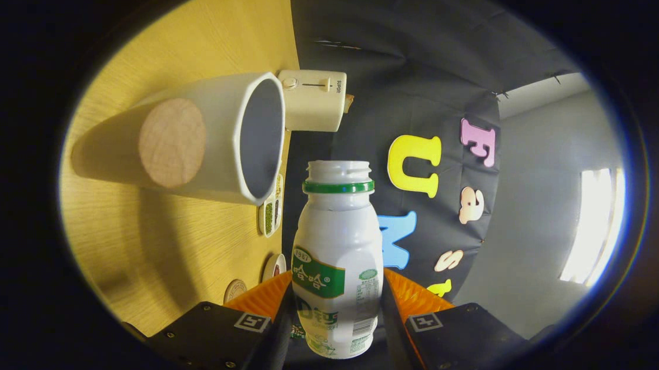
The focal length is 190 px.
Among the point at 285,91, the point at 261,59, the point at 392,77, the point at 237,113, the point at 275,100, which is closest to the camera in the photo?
the point at 237,113

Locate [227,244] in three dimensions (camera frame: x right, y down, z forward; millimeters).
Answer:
(-159, 102, 254)

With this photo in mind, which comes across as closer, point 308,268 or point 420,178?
point 308,268

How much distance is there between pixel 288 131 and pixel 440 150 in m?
0.703

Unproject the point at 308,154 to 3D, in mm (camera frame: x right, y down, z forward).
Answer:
(-88, -150, 805)

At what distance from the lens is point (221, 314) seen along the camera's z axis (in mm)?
60

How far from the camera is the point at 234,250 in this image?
28.1 cm

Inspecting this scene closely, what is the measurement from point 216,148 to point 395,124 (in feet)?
2.857

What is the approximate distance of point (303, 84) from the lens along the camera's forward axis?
37.1 centimetres

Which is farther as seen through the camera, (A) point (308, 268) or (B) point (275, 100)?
(B) point (275, 100)

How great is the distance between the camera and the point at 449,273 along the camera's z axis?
2.925ft

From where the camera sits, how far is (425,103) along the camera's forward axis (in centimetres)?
79.6

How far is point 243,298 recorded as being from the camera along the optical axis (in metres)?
0.086

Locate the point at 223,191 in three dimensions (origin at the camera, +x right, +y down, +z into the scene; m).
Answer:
(-0.049, 0.003, 0.079)

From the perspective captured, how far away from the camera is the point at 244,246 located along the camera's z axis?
0.326m

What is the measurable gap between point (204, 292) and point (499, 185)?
4.612ft

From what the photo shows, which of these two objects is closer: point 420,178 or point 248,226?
point 248,226

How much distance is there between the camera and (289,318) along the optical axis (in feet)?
0.288

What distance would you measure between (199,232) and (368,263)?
196 mm

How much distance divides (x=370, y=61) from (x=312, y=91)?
2.169 feet

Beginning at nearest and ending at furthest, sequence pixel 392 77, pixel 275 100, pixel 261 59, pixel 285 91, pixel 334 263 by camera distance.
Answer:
1. pixel 334 263
2. pixel 275 100
3. pixel 261 59
4. pixel 285 91
5. pixel 392 77

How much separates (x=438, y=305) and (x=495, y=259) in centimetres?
154.4

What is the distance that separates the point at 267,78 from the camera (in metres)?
0.084
